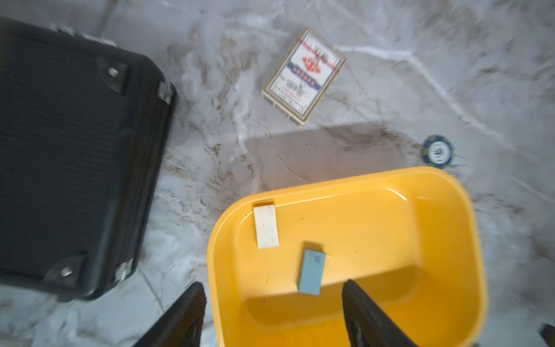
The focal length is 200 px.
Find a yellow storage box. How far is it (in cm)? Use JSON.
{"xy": [375, 240], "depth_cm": 23.2}
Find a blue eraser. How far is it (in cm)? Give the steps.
Pixel: (312, 271)
Edge pixels: (300, 270), (322, 273)
Span in pixels = √((322 − 300)² + (273 − 270)²) = 22 px
Real span ≈ 2.6 cm
Depth = focal length × real span ÷ span in pixels = 200 × 2.6 ÷ 22 = 23.6 cm
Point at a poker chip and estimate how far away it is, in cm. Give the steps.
Pixel: (437, 151)
Edge pixels: (422, 146), (453, 155)
Span in pixels = √((453 − 422)² + (155 − 146)²) = 32 px
Real span ≈ 4.2 cm
Depth = focal length × real span ÷ span in pixels = 200 × 4.2 ÷ 32 = 26.2 cm
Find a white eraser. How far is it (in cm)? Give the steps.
Pixel: (265, 226)
Edge pixels: (255, 227), (277, 225)
Span in pixels = √((277 − 255)² + (227 − 225)²) = 22 px
Real span ≈ 2.4 cm
Depth = focal length × real span ÷ span in pixels = 200 × 2.4 ÷ 22 = 21.8 cm
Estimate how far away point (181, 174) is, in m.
0.224
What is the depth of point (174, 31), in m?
0.226
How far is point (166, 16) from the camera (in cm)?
22.6
